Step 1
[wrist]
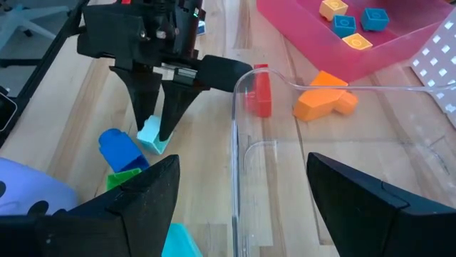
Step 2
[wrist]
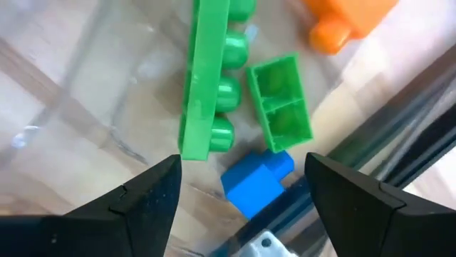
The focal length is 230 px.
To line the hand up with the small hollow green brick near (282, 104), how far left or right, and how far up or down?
1.1 inches right / 0.6 inches up
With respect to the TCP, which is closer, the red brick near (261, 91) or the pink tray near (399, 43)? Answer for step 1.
the red brick
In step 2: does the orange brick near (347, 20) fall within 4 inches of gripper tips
no
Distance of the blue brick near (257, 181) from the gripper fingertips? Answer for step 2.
3.0 inches
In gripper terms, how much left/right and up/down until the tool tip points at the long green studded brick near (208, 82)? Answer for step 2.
0.9 inches left / 1.2 inches up
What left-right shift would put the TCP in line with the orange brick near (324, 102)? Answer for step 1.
4.2 inches right
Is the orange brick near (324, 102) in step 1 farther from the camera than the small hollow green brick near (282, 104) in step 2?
yes
